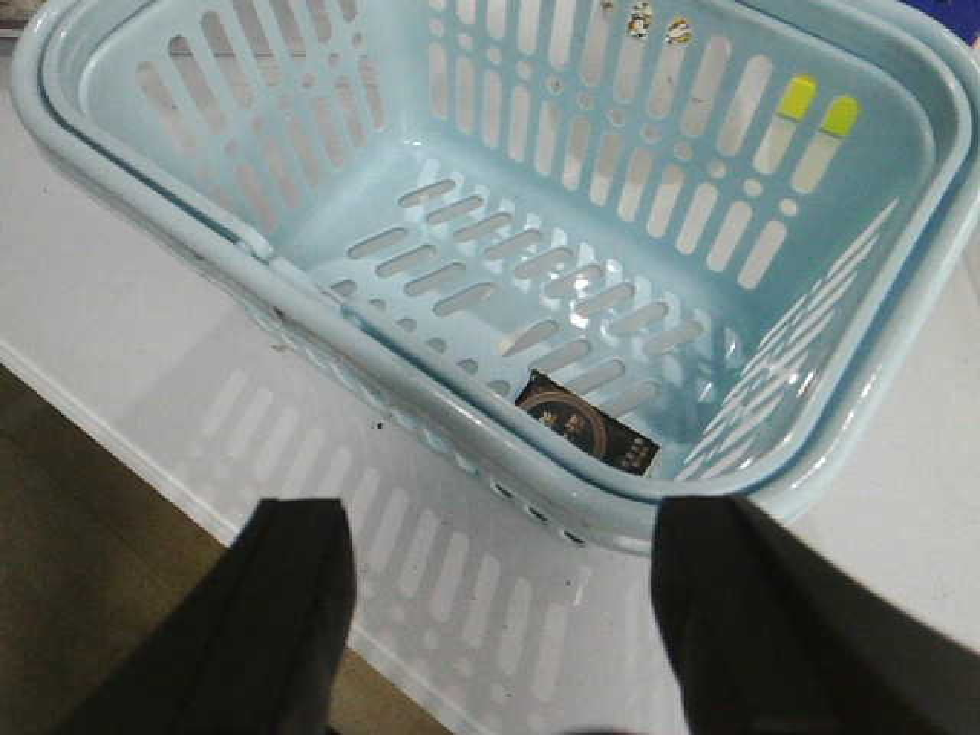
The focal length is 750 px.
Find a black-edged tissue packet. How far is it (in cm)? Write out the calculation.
Position in the image: (556, 406)
Edges: (524, 388), (649, 465)
Size in pixels = sqrt((649 - 524)**2 + (465 - 388)**2) = 147 px
True size ~ 7.1 cm
Depth = focal length * true size / size in pixels = 750 * 7.1 / 147 = 36.2 cm
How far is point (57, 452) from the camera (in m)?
1.258
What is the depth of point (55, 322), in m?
0.439
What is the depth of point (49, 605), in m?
1.150
